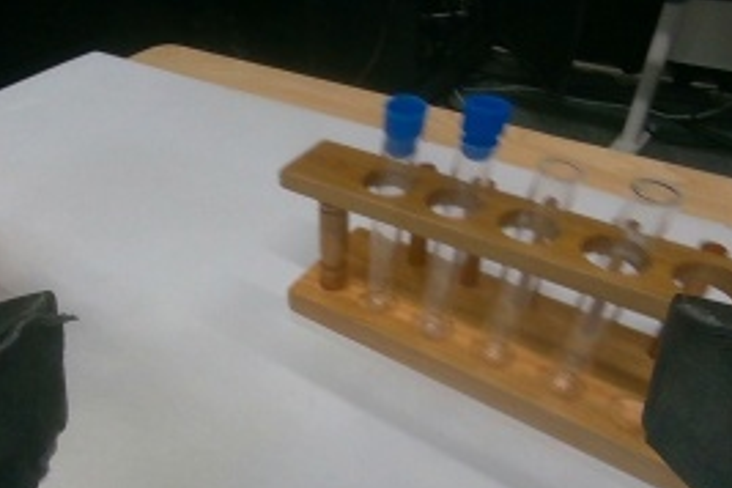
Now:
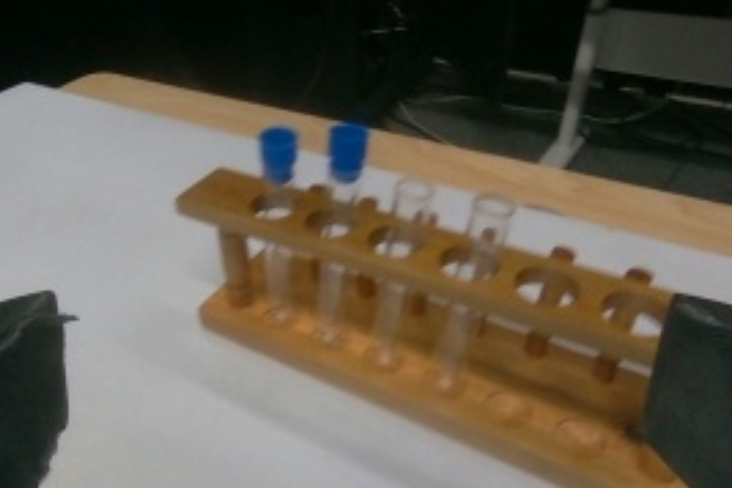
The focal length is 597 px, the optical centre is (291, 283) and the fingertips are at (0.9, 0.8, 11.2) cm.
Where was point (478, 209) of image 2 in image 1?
[636, 196]
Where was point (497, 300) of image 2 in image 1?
[651, 295]
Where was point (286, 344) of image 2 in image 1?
[384, 330]
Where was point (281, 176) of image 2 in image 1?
[401, 150]
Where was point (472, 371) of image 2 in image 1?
[596, 373]
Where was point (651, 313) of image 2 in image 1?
out of view
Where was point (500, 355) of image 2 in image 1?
[621, 356]
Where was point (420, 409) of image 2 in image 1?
[535, 410]
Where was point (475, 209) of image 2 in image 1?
[632, 195]
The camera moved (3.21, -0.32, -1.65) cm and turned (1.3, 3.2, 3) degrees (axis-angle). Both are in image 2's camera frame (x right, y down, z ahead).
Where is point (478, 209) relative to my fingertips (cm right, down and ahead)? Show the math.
In image 1: (636, 196)
Lens distortion: small
With the camera's turn undone = (636, 196) rotated by (-1.3, -3.2, -3) degrees = (587, 196)
Shift in x = 587 - 478 = 109 px
Pixels from centre = 587 - 291 = 296 px
Depth = (focal length * move right - pixels from centre * move ahead) / shift = (597 * 3.21 - 296 * (-1.65)) / 109 = (1916.37 - (-488.4)) / 109 = 2404.77 / 109 = 22.1 cm
Right of the camera = (x - centre x) * depth / focal length = (478 - 291) * 22.1 / 597 = 6.9 cm
Down from the camera = (y - centre y) * depth / focal length = (209 - 283) * 22.1 / 597 = -2.7 cm
From the fingertips = (right, down, depth) - fingertips = (6.9, -2.7, 22.1) - (0.9, 0.8, 11.2) = (6.0, -3.5, 10.9) cm
Between the fingers? no
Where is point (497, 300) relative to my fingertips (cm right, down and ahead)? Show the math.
In image 1: (651, 295)
Lens distortion: small
With the camera's turn undone = (651, 295) rotated by (-1.3, -3.2, -3) degrees = (608, 291)
Shift in x = 608 - 497 = 111 px
Pixels from centre = 608 - 291 = 317 px
Depth = (focal length * move right - pixels from centre * move ahead) / shift = (597 * 3.21 - 317 * (-1.65)) / 111 = (1916.37 - (-523.05)) / 111 = 2439.42 / 111 = 22.0 cm
Right of the camera = (x - centre x) * depth / focal length = (497 - 291) * 22.0 / 597 = 7.6 cm
Down from the camera = (y - centre y) * depth / focal length = (300 - 283) * 22.0 / 597 = 0.6 cm
From the fingertips = (right, down, depth) - fingertips = (7.6, 0.6, 22.0) - (0.9, 0.8, 11.2) = (6.7, -0.2, 10.8) cm
Between the fingers? no
